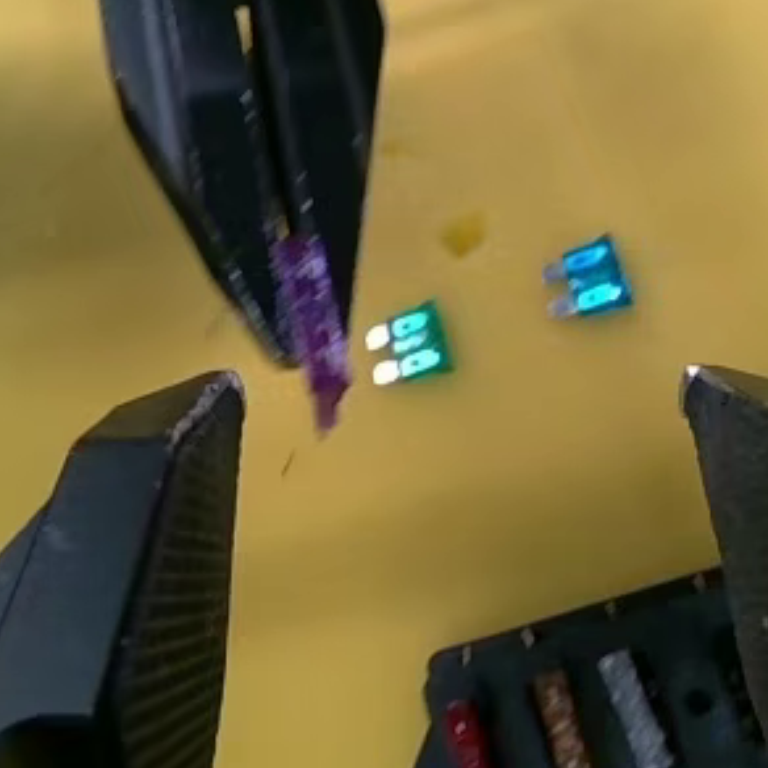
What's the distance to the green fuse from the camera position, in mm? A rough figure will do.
240 mm.
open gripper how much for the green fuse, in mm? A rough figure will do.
17 mm.
